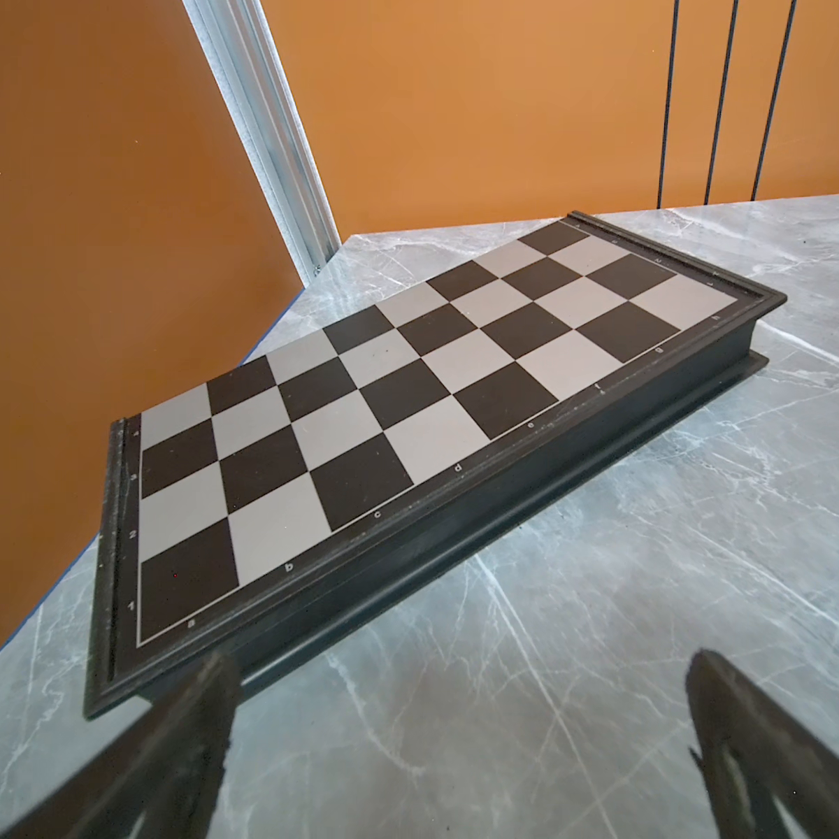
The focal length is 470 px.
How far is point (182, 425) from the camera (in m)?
0.24
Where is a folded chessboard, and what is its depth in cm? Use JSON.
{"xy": [391, 407], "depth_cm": 22.2}
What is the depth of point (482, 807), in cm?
14.2
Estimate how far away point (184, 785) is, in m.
0.08
